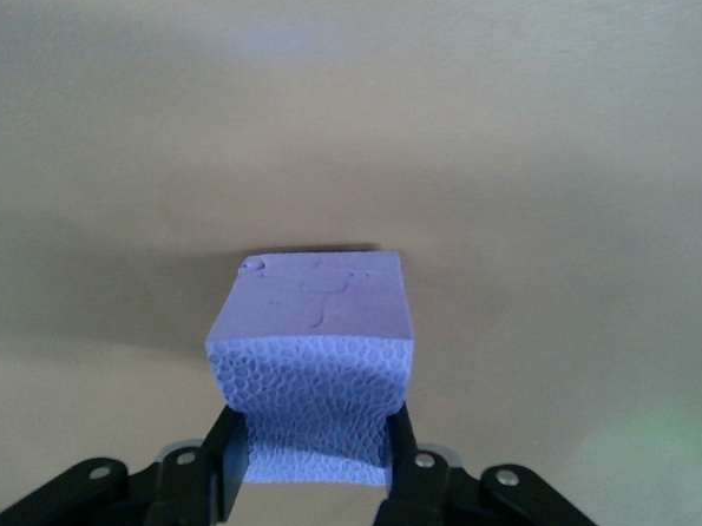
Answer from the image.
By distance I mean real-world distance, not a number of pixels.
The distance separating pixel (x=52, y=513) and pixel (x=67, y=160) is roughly 11.8 cm.
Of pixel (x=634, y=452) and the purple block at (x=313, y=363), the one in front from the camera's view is the purple block at (x=313, y=363).
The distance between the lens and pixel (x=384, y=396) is 14.0 cm.
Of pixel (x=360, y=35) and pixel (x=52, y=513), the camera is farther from pixel (x=360, y=35).
